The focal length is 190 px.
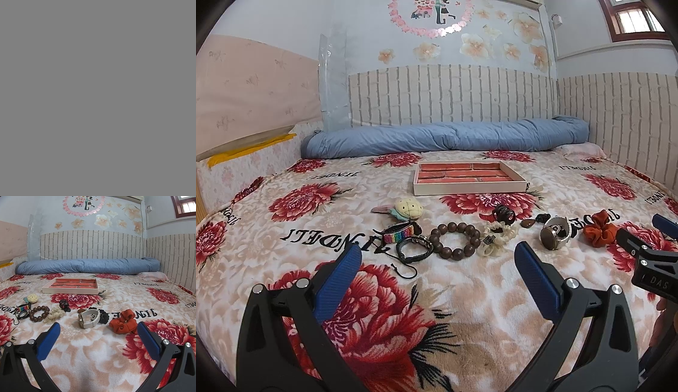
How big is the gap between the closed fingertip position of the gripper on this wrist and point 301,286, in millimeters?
94

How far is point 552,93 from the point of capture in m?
1.30

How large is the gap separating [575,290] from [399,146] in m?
1.04

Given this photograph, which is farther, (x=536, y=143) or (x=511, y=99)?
(x=511, y=99)

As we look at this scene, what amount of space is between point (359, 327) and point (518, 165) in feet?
2.56

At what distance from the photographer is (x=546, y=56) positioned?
3.772ft

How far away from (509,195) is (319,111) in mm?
1468

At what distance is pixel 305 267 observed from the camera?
0.24 m

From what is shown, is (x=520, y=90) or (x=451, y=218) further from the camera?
(x=520, y=90)

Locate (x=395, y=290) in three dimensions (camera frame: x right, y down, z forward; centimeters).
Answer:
(-5.5, 13.2, 22.1)

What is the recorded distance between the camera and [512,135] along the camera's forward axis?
1.03 metres

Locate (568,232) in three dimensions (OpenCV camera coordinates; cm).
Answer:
(24.7, 7.5, 28.0)

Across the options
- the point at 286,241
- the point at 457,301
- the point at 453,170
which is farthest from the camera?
the point at 453,170

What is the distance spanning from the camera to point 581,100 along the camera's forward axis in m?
1.01

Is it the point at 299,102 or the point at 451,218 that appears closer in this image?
the point at 451,218

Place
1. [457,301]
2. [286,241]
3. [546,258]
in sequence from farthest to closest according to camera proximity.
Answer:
[286,241] → [546,258] → [457,301]

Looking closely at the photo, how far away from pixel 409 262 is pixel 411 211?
0.12m

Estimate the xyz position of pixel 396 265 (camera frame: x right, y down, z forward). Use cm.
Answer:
(-6.3, 11.4, 27.1)

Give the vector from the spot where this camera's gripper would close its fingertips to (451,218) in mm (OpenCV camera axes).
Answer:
(32, 22, 271)

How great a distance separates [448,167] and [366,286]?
56.6 cm

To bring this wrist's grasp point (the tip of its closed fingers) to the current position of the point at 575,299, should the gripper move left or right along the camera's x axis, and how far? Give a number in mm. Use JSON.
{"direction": "right", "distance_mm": 58}

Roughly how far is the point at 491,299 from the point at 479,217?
0.722 ft

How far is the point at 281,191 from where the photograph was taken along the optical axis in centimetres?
55.6

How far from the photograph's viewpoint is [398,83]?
1251mm

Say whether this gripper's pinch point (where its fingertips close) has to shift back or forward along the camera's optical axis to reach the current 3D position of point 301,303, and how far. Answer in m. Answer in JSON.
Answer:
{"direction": "back", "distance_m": 0.081}

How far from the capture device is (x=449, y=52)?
3.824 ft

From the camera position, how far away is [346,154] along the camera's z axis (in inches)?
39.59
